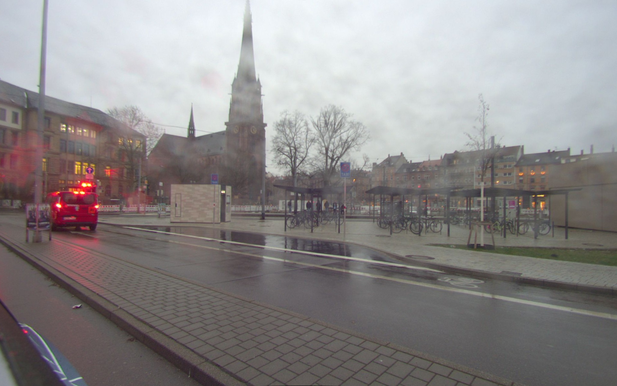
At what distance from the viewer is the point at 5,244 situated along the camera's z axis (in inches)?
405

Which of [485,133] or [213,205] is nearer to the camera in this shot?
[485,133]

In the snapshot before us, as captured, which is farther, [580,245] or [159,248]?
[580,245]

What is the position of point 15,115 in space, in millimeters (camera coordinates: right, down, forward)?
(-56223, -14491, 62544)

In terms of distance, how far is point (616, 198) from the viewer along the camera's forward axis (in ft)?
62.4

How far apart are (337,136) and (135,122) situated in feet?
141

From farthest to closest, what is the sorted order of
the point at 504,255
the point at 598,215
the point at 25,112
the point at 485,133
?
the point at 25,112
the point at 598,215
the point at 485,133
the point at 504,255

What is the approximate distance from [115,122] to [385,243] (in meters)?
71.0

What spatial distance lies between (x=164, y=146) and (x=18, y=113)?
28.1 m

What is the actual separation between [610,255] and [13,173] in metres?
84.0

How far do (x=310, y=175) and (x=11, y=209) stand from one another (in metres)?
53.6

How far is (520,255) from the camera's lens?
33.8 ft

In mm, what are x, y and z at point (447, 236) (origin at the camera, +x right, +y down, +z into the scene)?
(7751, 2319, 17234)

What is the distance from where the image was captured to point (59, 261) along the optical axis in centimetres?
718

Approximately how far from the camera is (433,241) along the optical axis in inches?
589

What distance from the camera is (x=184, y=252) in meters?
23.2

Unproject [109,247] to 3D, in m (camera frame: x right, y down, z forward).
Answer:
(-6.33, 1.77, 10.45)

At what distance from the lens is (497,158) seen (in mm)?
12270

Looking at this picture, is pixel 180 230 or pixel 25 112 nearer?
pixel 180 230

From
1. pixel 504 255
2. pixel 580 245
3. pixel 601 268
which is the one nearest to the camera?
pixel 601 268

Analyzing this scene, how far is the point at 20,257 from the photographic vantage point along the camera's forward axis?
8355 mm

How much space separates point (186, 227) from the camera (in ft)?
76.8

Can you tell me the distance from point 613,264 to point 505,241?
6.50 meters
